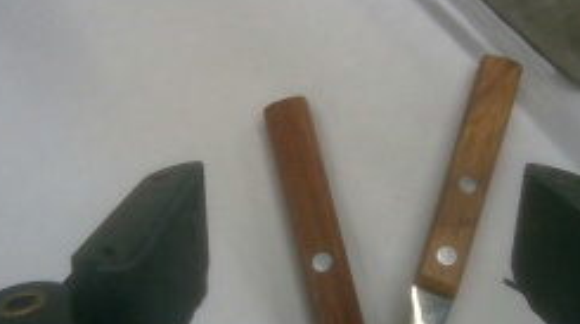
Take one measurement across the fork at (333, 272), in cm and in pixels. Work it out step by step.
Actual size ≈ 1.4 cm
Edge pixels: (304, 279), (350, 268)
Size in the image = √((350 - 304)² + (279 - 268)²) = 47 px
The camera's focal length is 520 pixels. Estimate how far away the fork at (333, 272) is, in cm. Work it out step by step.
Depth = focal length · actual size / size in the image = 520 · 1.4 / 47 = 15.5 cm
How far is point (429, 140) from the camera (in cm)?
19.1
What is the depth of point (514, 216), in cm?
17.9
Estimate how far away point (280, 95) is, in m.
0.198
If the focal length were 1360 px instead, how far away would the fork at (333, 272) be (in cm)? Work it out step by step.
Depth = focal length · actual size / size in the image = 1360 · 1.4 / 47 = 40.5 cm
